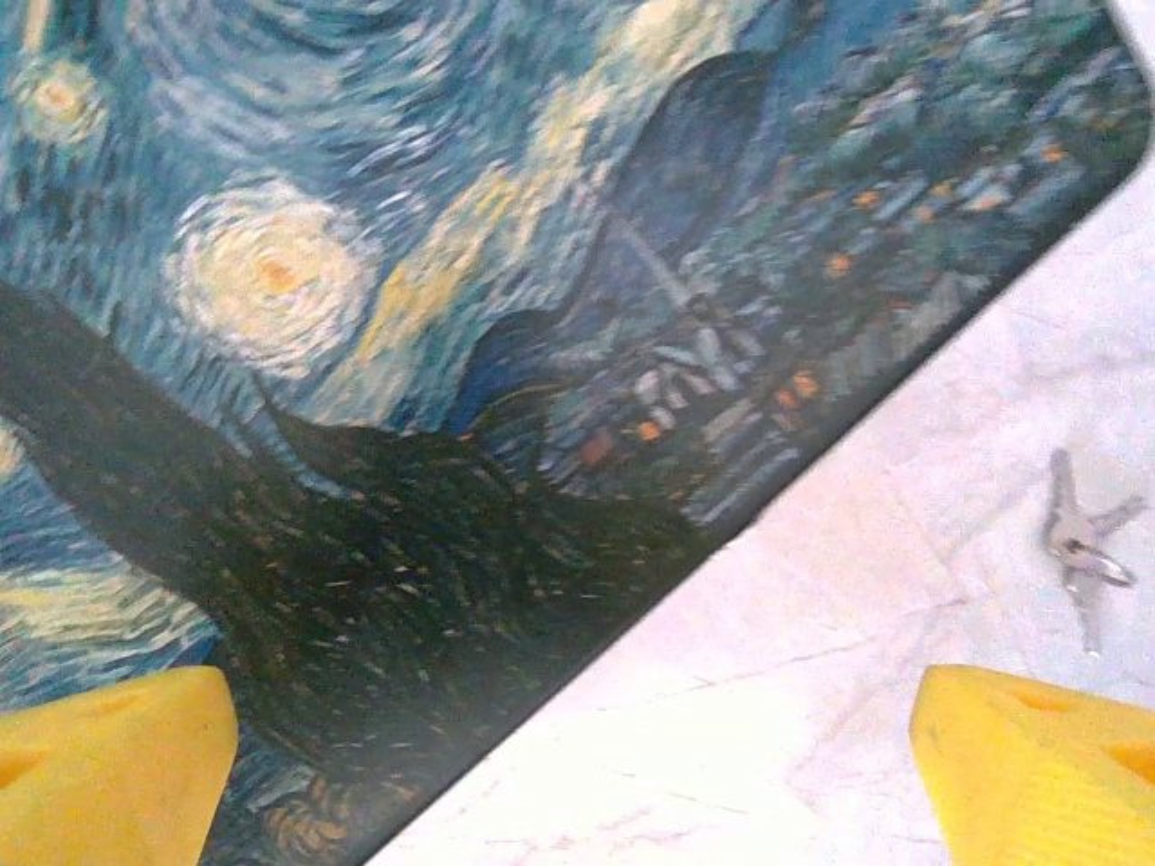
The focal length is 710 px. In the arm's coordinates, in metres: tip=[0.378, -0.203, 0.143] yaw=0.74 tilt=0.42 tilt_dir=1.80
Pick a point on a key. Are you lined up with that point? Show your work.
Key: at (1081, 540)
Going straight down, the gripper lands at: (527, 609)
Error right in the image ≈ 0.216 m
Error up in the image ≈ -0.020 m, after correcting for the viewing angle (in raw pixels, the point is above the landing spot)
Image right, in the arm's axes = (cos(yaw), sin(yaw)) = (cos(0.74), sin(0.74)) = (0.738, 0.674)
Image up, in the arm's axes = (-sin(yaw), cos(yaw)) = (-0.674, 0.738)
Move = error right × image right + error up × image up = 0.216 × (0.738, 0.674) + (-0.020) × (-0.674, 0.738) = (0.173, 0.131) m
New position = tip + move = (0.378, -0.203) + (0.173, 0.131) = (0.551, -0.072) m
Distance to move = √(0.173² + 0.131²) = 0.217 m
Lined up (within 0.02 m)? 0.217 ≥ 0.02, so no
